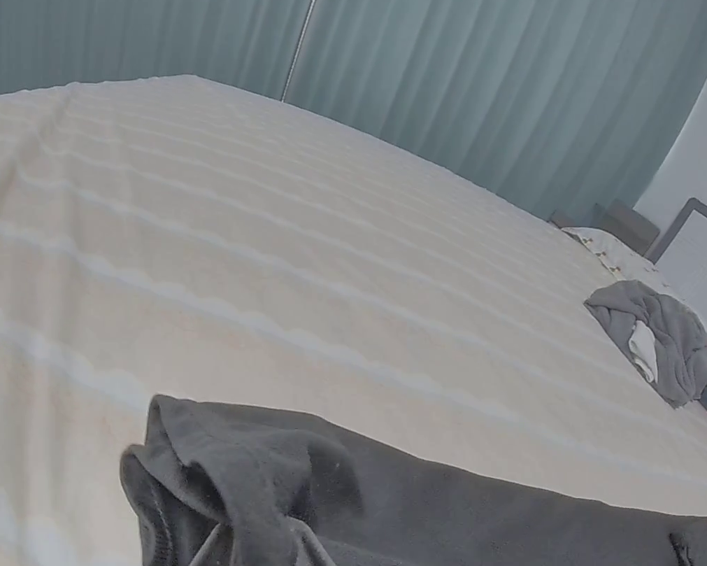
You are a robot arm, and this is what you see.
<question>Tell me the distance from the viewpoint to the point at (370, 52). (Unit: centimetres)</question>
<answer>133.3 centimeters.</answer>
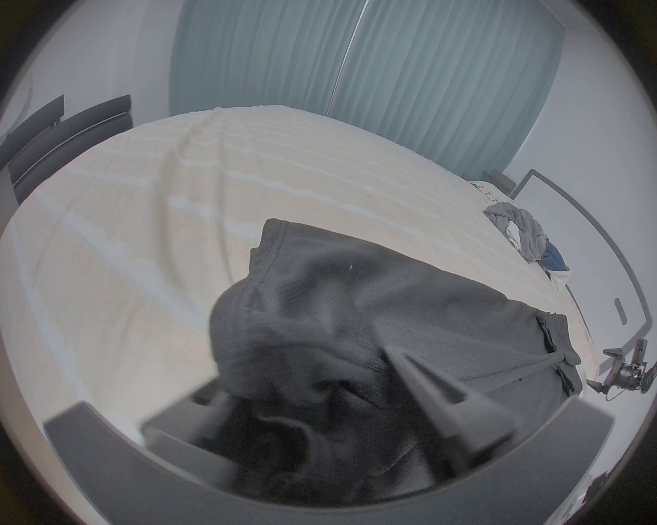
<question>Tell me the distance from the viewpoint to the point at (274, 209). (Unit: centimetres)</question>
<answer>14.7 centimeters.</answer>
